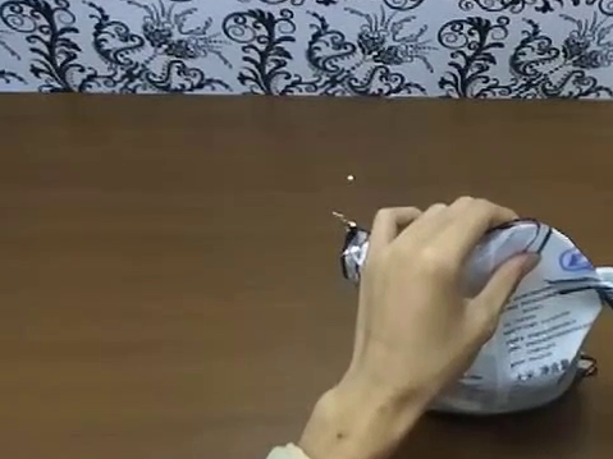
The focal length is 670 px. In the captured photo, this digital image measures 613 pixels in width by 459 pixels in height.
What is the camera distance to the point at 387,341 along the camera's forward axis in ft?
1.211

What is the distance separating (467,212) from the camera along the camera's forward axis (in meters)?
0.382

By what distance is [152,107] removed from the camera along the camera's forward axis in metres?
0.875

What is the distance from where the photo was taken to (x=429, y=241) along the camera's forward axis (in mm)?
372

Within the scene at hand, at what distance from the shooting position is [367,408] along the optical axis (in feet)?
1.190

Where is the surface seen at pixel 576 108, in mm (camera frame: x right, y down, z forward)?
(335, -154, 796)

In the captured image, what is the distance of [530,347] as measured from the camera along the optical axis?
16.89 inches

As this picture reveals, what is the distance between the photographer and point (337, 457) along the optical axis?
1.177ft

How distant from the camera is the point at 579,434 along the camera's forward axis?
502 millimetres

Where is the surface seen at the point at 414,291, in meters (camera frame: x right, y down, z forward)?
(0.059, 0.034, 0.365)

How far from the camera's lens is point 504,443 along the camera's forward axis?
50.5cm
